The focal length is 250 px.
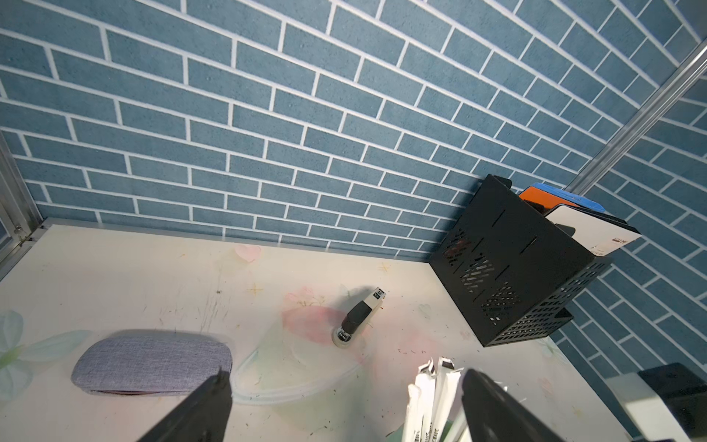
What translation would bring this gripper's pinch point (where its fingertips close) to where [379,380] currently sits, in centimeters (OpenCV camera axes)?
(5.7, 17.6, 32.4)

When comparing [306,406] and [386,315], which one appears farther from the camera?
[386,315]

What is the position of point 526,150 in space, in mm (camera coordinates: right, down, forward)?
(422, -187, 575)

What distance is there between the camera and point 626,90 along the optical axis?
0.53 m

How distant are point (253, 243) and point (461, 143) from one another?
497 mm

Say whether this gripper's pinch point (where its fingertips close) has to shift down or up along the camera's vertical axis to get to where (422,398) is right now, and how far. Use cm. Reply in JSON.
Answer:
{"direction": "down", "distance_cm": 7.1}

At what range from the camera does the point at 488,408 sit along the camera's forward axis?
0.246ft

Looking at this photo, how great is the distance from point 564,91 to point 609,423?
68.3cm

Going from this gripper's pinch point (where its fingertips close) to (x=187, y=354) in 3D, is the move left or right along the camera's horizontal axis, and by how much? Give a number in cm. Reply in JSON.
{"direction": "left", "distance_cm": 20.4}

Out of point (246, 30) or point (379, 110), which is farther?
point (379, 110)

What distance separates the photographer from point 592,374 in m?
0.63

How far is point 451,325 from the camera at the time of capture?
22.88 inches

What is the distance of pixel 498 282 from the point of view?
0.52 meters

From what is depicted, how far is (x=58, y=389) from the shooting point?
0.908 feet

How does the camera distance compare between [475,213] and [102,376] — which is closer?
[102,376]

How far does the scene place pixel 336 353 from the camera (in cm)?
42.7

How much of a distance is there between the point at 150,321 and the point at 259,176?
0.909 ft

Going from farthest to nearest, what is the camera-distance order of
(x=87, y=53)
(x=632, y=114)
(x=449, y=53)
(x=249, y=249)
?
(x=632, y=114), (x=249, y=249), (x=449, y=53), (x=87, y=53)

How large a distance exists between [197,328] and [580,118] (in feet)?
2.81

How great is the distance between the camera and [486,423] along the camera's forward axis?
7.7cm

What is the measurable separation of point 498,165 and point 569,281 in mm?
281

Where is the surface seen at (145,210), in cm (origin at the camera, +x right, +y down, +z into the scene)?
(-38.2, -4.8, 47.4)

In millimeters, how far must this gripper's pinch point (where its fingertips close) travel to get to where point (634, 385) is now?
235

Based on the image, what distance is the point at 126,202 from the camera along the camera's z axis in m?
0.46

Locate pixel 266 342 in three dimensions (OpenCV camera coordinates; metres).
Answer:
(-0.126, 0.159, 0.399)

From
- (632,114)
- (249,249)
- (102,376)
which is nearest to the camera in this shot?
(102,376)

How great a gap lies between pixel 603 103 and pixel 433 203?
15.70 inches
